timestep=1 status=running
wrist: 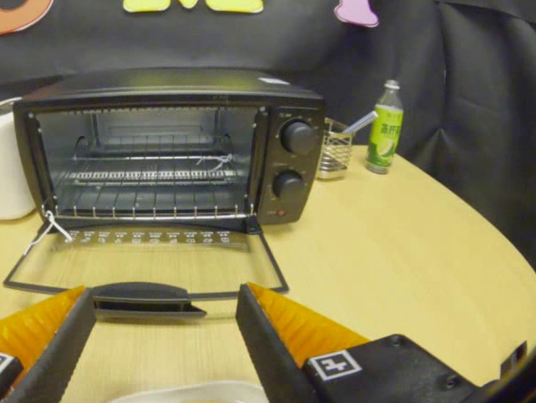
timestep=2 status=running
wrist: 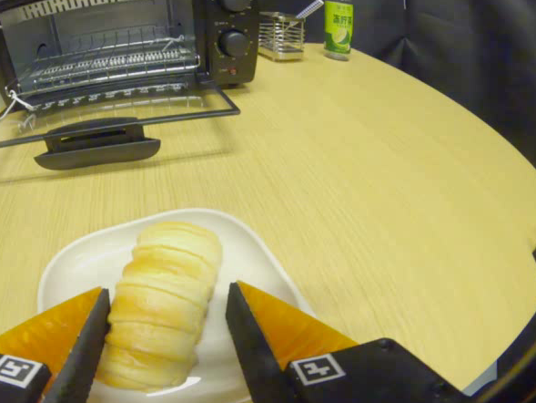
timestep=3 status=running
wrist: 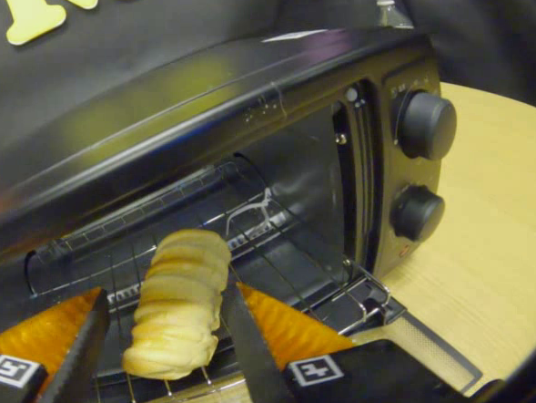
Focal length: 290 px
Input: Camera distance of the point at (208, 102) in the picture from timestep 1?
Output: Somewhere near 26.5 cm.
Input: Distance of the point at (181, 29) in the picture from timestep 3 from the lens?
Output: The camera is 40.0 cm from the point at (181, 29) in the picture from timestep 3.
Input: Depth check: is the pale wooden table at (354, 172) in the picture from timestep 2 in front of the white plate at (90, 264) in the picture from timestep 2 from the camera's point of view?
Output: No.
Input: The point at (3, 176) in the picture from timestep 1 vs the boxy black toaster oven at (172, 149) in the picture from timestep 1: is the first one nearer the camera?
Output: Yes.
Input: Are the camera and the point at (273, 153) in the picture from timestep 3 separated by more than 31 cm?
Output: No.
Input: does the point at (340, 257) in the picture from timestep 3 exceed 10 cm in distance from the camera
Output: Yes.
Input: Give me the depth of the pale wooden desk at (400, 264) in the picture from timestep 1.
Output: 33.7 cm, roughly.
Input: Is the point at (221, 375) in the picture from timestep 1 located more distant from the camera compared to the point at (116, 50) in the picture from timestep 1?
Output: No.
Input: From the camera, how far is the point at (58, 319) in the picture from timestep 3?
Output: It's about 8.8 cm away.
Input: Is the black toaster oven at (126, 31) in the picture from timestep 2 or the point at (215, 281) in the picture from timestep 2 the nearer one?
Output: The point at (215, 281) in the picture from timestep 2, I think.
